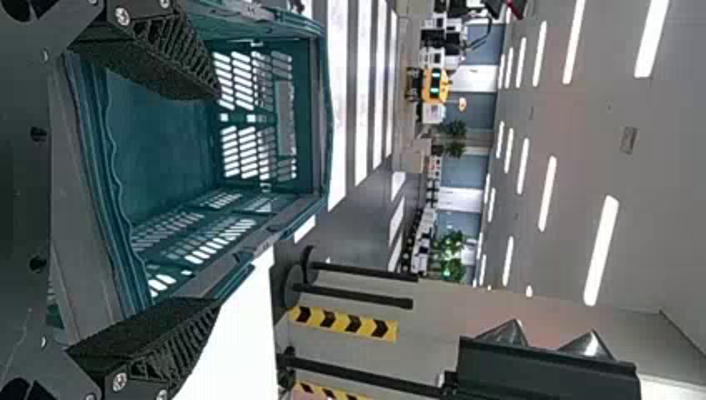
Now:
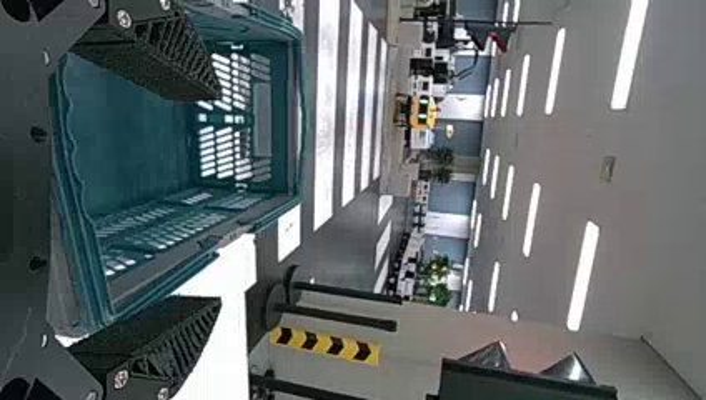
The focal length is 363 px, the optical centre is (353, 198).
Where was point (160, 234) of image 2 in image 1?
[194, 245]
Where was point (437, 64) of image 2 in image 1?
[448, 34]
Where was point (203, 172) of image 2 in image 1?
[227, 172]
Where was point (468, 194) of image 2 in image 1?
[482, 167]
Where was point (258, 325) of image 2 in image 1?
[277, 305]
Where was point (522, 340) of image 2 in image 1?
[536, 316]
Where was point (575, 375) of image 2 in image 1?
[592, 351]
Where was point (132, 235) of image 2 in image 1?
[167, 248]
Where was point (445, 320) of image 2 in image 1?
[460, 297]
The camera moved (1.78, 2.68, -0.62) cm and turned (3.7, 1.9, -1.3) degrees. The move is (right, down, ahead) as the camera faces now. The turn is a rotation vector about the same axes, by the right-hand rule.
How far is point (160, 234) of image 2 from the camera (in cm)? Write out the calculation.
Match in image 1: (194, 245)
Lens distortion: small
Without the rotation = (194, 245) rotated by (-3.7, -1.9, 1.3) degrees = (176, 266)
Disparity in y = 266 − 234 = 32 px
Pixels from centre = 266 − 198 = 68 px
Depth = (focal length × move down − pixels from centre × move ahead) / disparity = (363 × 2.68 − 68 × (-0.62)) / 32 = (972.84 − (-42.16)) / 32 = 1015 / 32 = 31.7 cm
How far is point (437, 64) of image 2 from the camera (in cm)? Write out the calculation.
Match in image 1: (448, 34)
Lens distortion: small
Without the rotation = (448, 34) rotated by (-3.7, -1.9, 1.3) degrees = (436, 65)
Disparity in x = 436 − 437 = -1 px, too small to triangulate
Depth ≈ 900.0 cm
